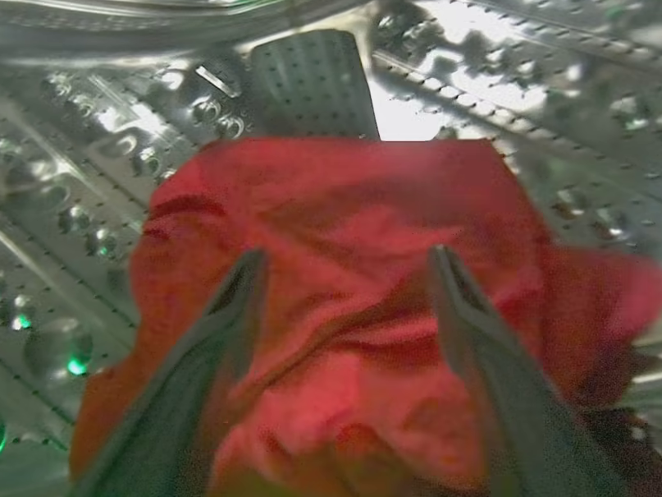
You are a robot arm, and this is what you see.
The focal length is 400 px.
The distance between the lens and the spot at pixel column 125, row 336 is 21 cm.
Relative to the camera, the spot at pixel column 98, row 324 sits at a depth of 21 cm.
From the viewpoint of this photo, the spot at pixel column 121, row 219 is 23 cm away.
The actual distance between the spot at pixel column 91, row 296 and the spot at pixel column 35, row 400 is close to 5 cm.
The depth of the spot at pixel column 91, row 296 is 21 cm.
Judging by eye, the spot at pixel column 37, row 366 is 19 cm from the camera.
The photo places the spot at pixel column 35, row 400 at a depth of 19 cm.
